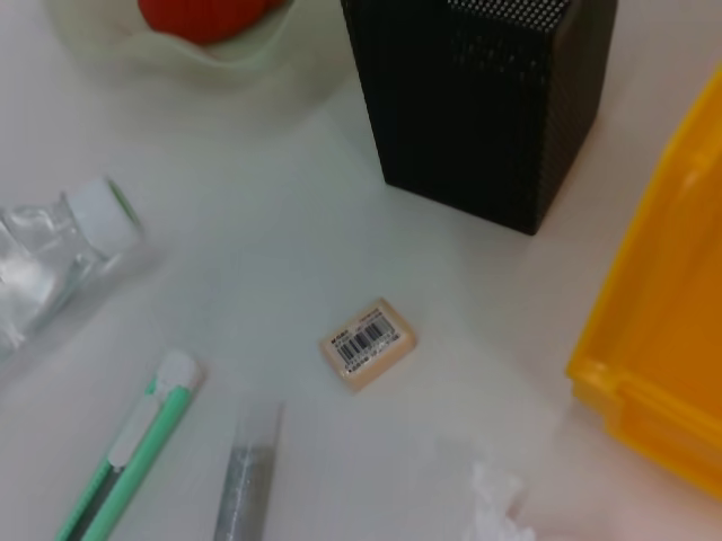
Q: Which of pixel (106, 85) and pixel (322, 448) is at the greater distance from the camera? Return JSON.
A: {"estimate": "pixel (106, 85)"}
Q: What's the range from the camera to pixel (600, 454)? Answer in centimeters. Return JSON.
A: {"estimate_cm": 23.5}
Q: How far does the camera sit from pixel (697, 62)? Answer in centimeters. Return JSON.
A: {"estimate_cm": 30.4}
Q: I need the actual distance from pixel (697, 62) to pixel (372, 281), not the on-screen one. Answer in centimeters. Return JSON.
A: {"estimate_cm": 17.4}
